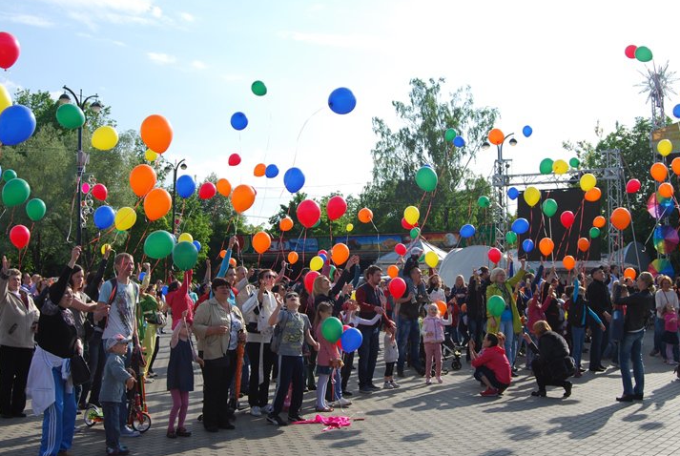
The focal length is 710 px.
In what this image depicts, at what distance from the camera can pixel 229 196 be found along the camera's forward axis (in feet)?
47.1

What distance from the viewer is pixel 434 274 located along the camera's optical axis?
1422 cm

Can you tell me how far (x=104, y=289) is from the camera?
24.2 ft

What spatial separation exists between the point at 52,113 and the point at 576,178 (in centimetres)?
4073

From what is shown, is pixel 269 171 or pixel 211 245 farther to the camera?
pixel 211 245

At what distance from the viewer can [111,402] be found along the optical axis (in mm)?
6928

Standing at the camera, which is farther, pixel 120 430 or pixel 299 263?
pixel 299 263

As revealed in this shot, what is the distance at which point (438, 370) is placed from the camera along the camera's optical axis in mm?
11799

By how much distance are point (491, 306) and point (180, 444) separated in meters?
5.95

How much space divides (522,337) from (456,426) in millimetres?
6122

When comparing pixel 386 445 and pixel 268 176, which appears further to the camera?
pixel 268 176

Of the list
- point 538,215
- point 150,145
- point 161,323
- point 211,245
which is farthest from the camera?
point 211,245

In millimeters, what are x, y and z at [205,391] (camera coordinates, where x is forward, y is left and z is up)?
(8160, 1530, -1862)

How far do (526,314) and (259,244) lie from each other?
17.7 feet

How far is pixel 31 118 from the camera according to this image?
8219 millimetres

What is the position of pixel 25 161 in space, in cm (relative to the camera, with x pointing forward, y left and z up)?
(4138, 1818, 383)

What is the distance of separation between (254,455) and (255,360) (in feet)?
7.75

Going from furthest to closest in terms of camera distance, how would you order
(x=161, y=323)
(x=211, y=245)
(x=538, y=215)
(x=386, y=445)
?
(x=211, y=245)
(x=538, y=215)
(x=161, y=323)
(x=386, y=445)

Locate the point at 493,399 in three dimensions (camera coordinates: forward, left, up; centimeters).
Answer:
(1028, -222, -247)

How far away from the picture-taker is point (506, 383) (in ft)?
34.5

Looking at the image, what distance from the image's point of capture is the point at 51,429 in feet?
21.2

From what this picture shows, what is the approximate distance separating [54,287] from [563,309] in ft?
33.1

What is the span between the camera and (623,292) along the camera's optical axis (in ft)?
39.2
